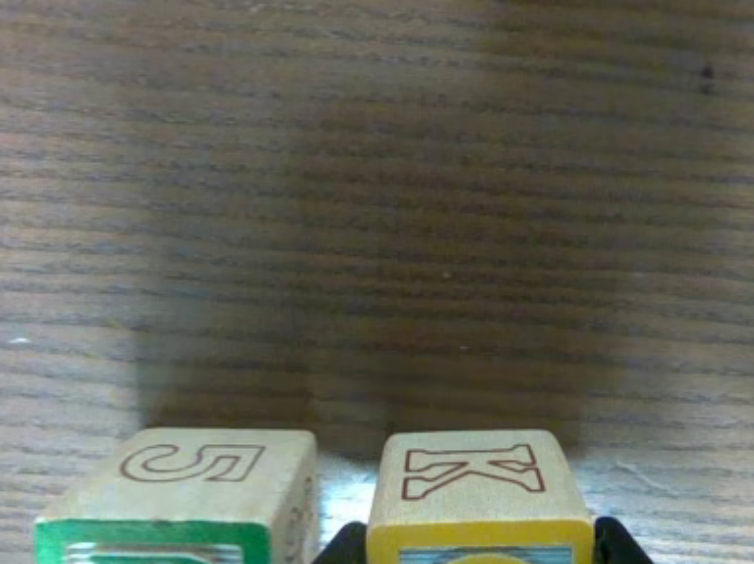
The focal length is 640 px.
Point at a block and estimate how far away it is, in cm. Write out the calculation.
Location: (480, 543)
Endpoints: (369, 559), (590, 559)
Apparent span = 590 - 369 = 221 px
Actual span ~ 2.8 cm
Distance = focal length * actual span / apparent span = 640 * 2.8 / 221 = 8.1 cm
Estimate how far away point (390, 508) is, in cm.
8.4
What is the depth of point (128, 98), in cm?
9.5
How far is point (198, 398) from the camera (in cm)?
10.7
